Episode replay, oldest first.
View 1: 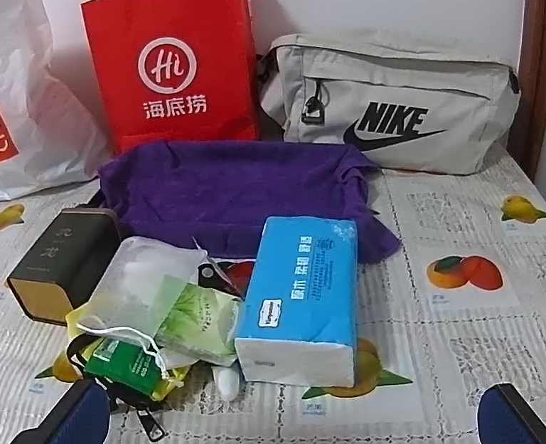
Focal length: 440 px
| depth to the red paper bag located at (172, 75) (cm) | 59.9 |
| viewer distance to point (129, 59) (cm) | 58.4 |
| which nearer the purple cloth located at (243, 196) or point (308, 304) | point (308, 304) |
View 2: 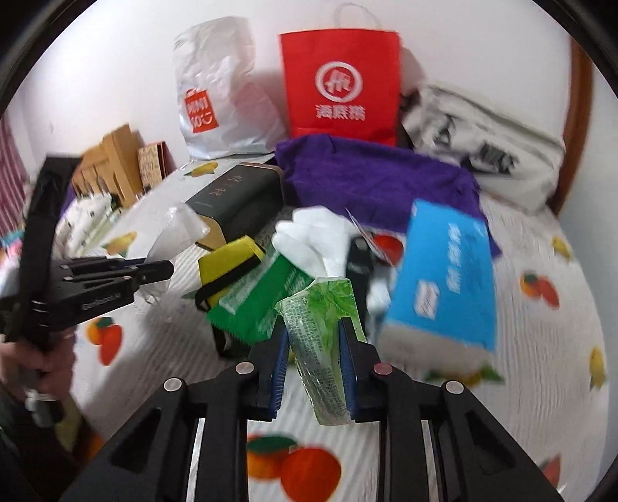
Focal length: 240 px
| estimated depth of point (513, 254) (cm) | 25.0 |
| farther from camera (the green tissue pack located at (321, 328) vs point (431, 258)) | point (431, 258) |
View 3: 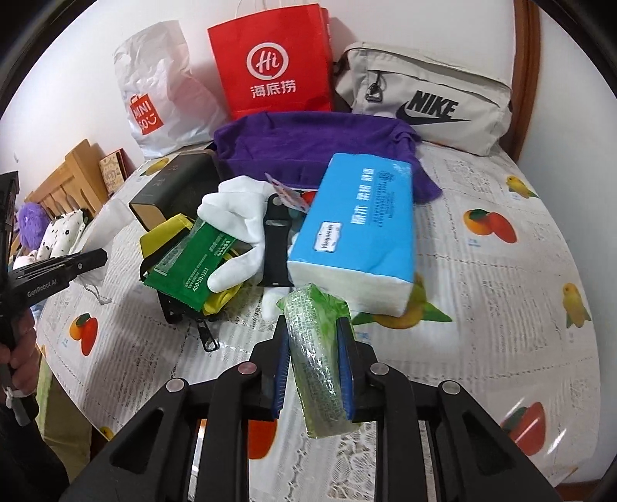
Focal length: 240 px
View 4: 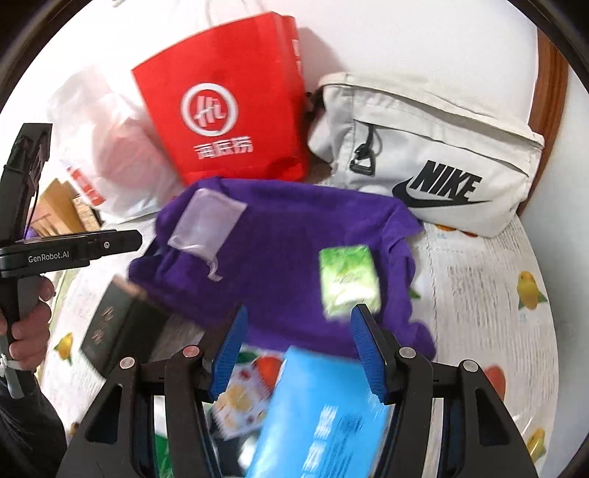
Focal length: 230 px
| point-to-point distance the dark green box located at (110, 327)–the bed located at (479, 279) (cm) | 44.8 |
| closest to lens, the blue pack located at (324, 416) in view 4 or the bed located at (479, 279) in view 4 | blue pack |
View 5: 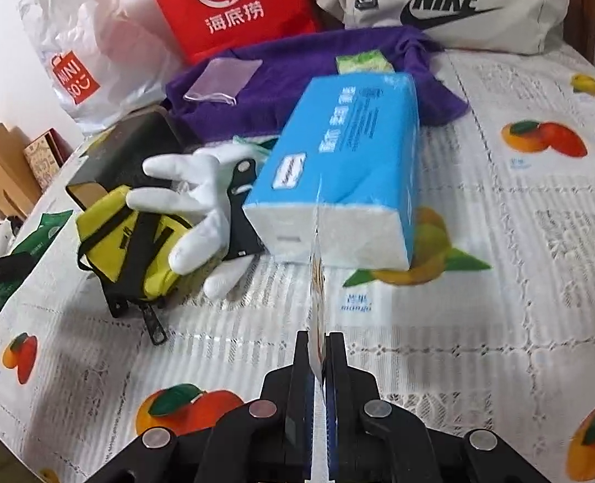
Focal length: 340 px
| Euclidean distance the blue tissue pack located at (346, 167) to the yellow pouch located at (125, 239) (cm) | 17.5 |
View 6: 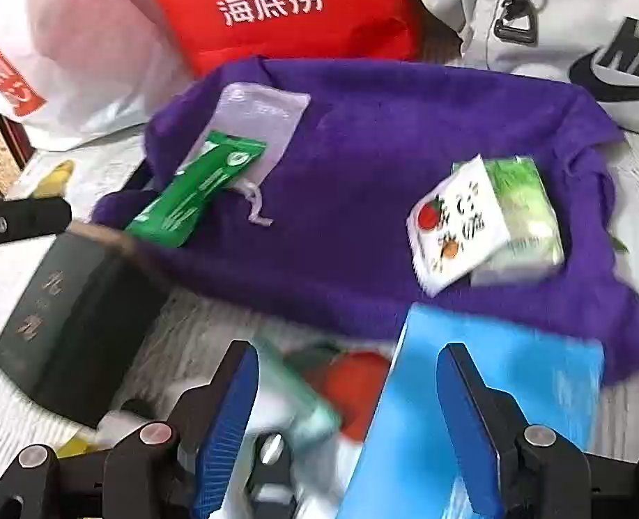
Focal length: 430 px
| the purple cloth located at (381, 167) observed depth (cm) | 30.0 |
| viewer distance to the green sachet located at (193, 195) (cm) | 30.3 |
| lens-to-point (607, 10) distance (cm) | 20.1 |
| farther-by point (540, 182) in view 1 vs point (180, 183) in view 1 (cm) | 13.4 |
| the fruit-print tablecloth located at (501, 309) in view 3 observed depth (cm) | 17.2 |
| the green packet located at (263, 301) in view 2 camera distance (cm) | 16.8 |
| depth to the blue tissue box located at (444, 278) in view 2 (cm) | 16.0 |
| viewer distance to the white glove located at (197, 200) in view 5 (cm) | 25.0 |
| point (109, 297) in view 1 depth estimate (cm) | 34.6 |
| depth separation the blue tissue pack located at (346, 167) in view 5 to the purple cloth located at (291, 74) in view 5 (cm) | 23.8 |
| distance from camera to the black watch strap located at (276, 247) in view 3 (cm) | 22.0 |
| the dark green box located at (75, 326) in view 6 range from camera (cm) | 22.1 |
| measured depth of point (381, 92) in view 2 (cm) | 35.1 |
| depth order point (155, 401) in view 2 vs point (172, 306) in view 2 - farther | point (172, 306) in view 2 |
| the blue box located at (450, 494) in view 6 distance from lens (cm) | 13.1 |
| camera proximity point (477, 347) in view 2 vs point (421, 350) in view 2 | point (477, 347) in view 2 |
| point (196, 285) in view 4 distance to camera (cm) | 26.5 |
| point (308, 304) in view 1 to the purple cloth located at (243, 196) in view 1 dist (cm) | 26.8 |
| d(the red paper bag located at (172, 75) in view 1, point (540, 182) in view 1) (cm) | 69.3 |
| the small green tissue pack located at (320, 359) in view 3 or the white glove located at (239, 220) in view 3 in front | small green tissue pack |
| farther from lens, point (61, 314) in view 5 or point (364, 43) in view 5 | point (364, 43) in view 5 |
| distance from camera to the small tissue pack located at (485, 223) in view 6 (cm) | 21.2 |
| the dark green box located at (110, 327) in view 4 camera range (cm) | 17.6 |
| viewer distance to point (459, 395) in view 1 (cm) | 30.7 |
